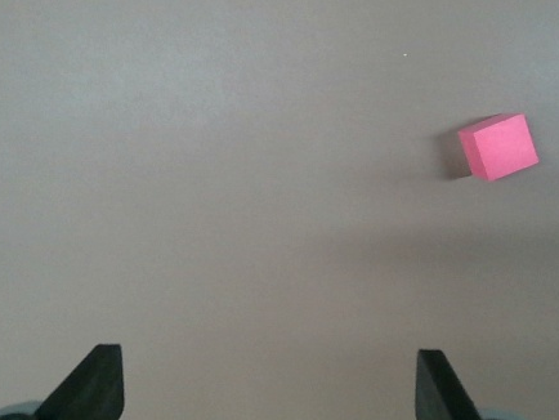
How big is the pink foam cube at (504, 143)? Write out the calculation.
True span ≈ 7.1 cm
Edges: (467, 157), (529, 135)
Span in the image = √((529 − 467)² + (157 − 135)²) = 66 px
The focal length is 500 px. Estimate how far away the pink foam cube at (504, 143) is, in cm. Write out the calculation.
Distance from the camera = focal length × true span ÷ span in the image = 500 × 7.1 ÷ 66 = 53.8 cm
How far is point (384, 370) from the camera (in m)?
0.662
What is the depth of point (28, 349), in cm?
67.3
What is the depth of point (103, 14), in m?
0.608
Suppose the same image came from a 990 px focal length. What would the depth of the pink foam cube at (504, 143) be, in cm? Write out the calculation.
Distance from the camera = focal length × true span ÷ span in the image = 990 × 7.1 ÷ 66 = 106.5 cm
